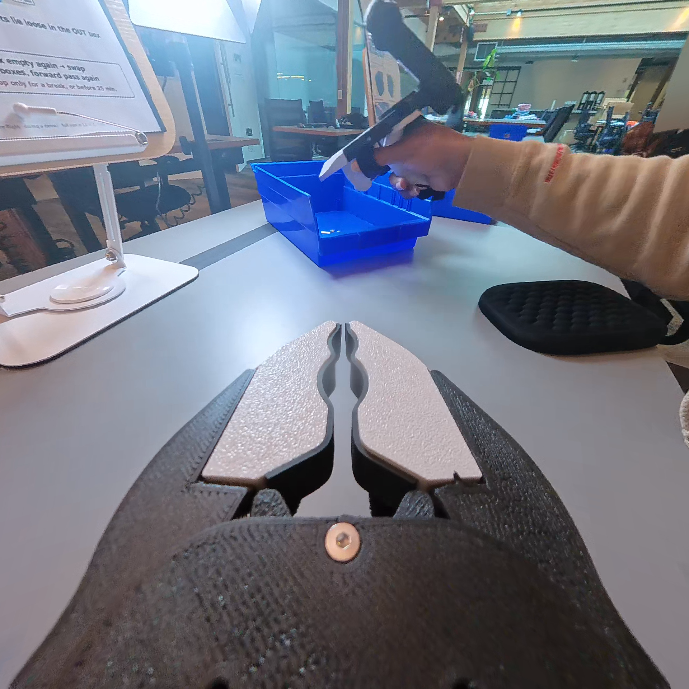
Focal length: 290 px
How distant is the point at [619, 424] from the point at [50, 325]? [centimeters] 54.1 cm
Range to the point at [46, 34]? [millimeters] 255 mm
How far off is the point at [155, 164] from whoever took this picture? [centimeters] 179.7 cm
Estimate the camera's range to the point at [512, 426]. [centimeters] 22.7 cm
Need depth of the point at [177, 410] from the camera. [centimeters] 23.0 cm
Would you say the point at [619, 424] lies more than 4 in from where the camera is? Yes
